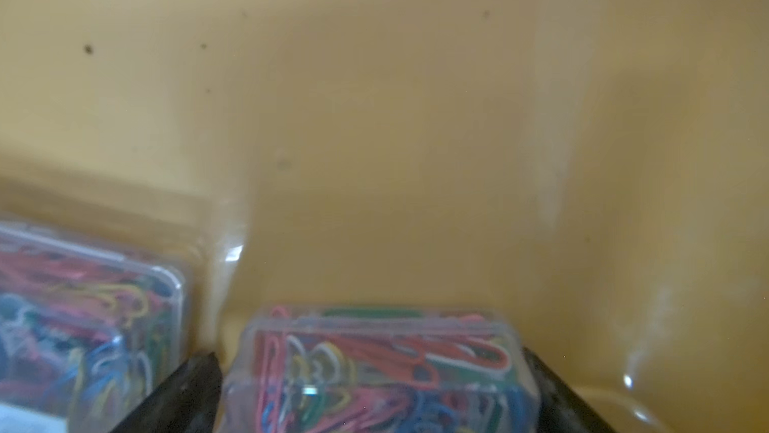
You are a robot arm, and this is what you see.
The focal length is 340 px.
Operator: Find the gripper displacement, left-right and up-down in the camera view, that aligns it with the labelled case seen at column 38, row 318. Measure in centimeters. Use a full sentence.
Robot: To line the gripper up with the labelled case seen at column 38, row 318, it should move 7.4 centimetres to the left and 2.7 centimetres up.
